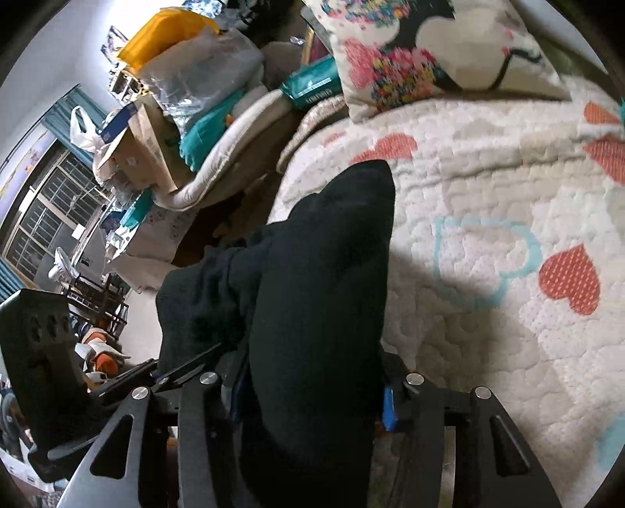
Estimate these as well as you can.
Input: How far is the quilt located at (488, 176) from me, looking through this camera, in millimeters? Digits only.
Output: 173
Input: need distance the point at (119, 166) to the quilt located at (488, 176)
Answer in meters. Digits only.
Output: 1.215
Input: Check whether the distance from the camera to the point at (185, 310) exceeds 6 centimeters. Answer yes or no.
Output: yes
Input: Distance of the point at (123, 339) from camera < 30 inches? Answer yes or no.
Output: no
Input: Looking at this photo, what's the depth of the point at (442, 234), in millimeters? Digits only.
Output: 184
